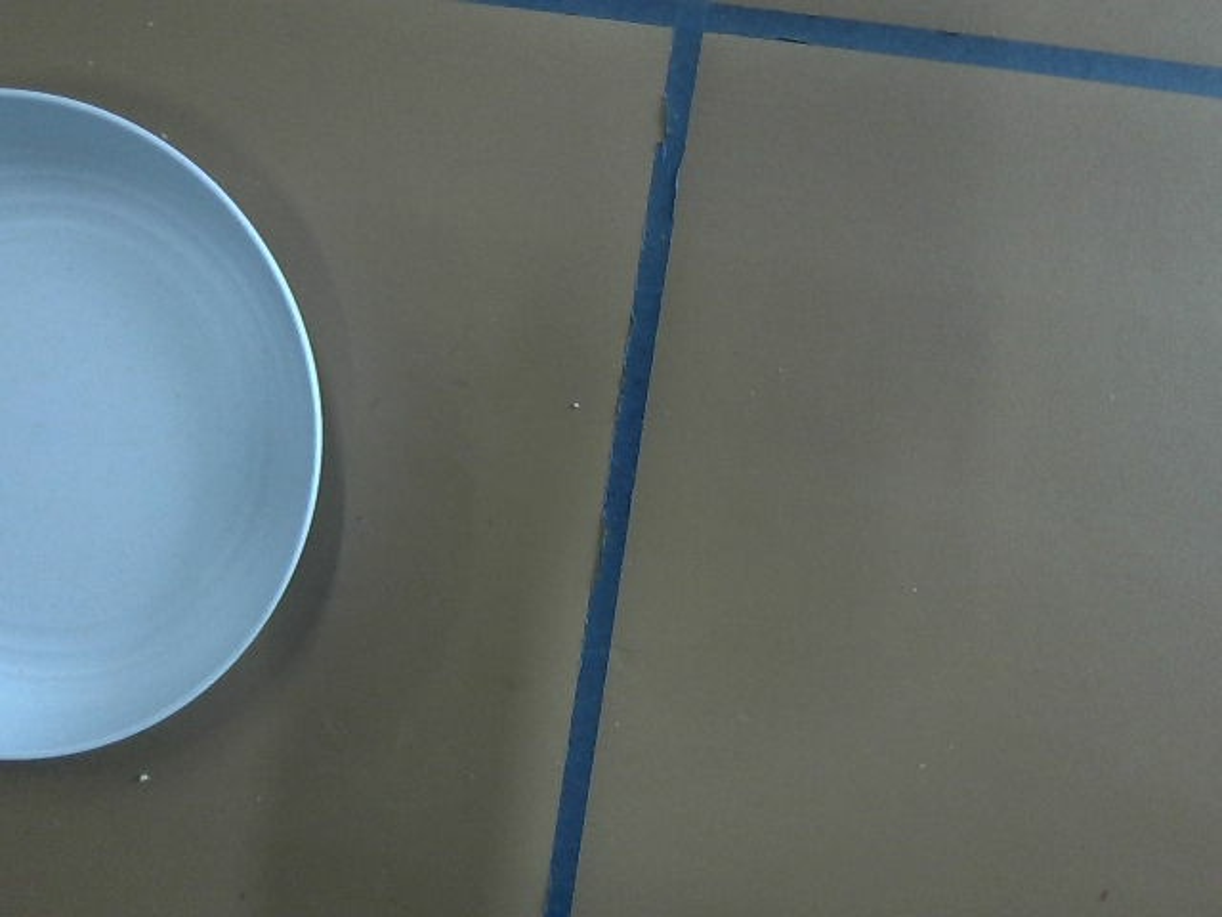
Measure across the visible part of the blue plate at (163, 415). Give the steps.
Real span ≈ 19.5 cm
Opposite edges: (161, 142), (161, 717)
Span in the image = 717 - 142 = 575 px
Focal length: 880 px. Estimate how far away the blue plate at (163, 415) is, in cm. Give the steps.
Distance from the camera = focal length × real span / span in the image = 880 × 19.5 / 575 = 29.8 cm
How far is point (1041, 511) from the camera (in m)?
0.313
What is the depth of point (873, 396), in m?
0.313
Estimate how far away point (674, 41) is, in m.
0.309
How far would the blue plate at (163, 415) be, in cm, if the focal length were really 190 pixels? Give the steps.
Distance from the camera = focal length × real span / span in the image = 190 × 19.5 / 575 = 6.4 cm
